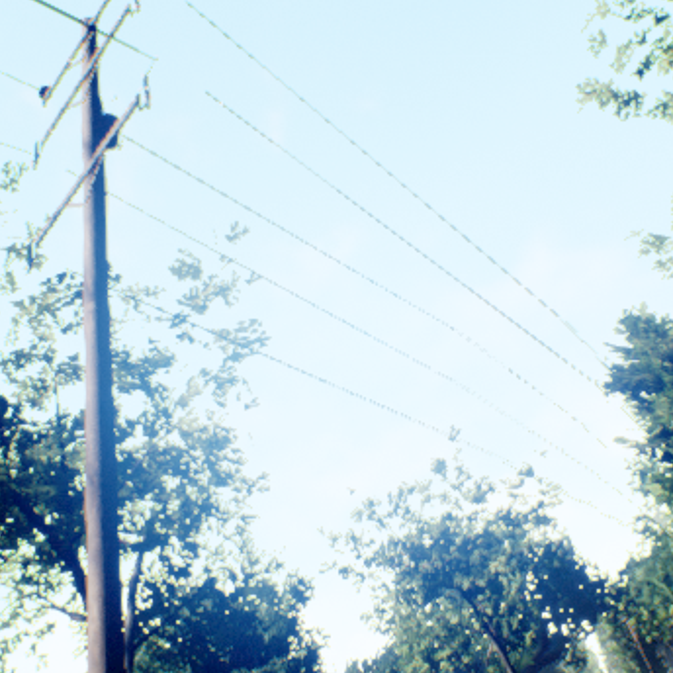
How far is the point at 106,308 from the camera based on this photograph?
207 inches

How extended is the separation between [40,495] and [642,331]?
2320cm

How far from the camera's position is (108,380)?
15.9 feet

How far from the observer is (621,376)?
24.0m

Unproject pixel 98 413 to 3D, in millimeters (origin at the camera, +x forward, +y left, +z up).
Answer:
(4618, 1684, -557)

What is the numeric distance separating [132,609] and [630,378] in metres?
20.6

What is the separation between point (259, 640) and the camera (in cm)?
5815

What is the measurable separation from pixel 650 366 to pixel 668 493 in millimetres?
4975

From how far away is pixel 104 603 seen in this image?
3.83 meters

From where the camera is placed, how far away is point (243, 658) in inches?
2251

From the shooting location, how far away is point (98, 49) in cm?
706

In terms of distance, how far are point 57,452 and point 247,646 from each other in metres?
48.8

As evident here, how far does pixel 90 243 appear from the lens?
18.5ft

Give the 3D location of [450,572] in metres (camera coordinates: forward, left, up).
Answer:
(46.74, -8.80, -17.86)

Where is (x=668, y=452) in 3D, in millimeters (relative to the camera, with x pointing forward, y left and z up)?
(23351, -12896, -4519)

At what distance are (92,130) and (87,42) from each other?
1.78m

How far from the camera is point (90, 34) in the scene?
25.5ft
